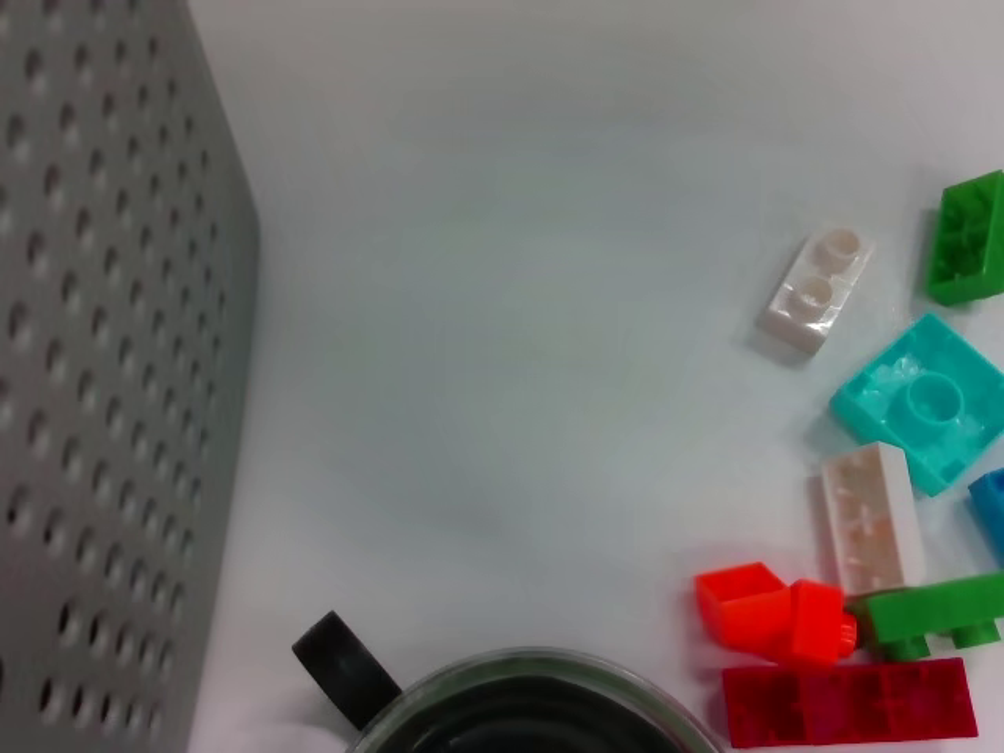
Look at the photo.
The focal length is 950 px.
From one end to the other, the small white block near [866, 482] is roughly 31 millimetres.
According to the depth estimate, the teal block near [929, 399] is 221 millimetres from the camera.
